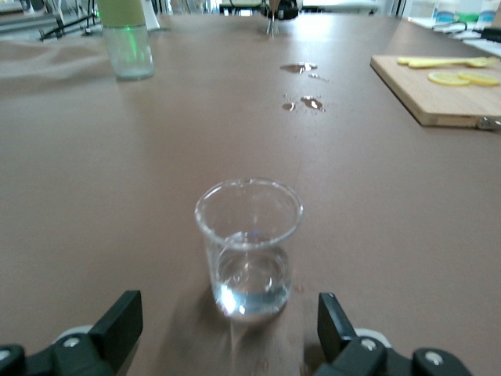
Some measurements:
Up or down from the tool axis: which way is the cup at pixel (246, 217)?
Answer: Up.
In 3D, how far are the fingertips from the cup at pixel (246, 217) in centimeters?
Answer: 7.2 cm.
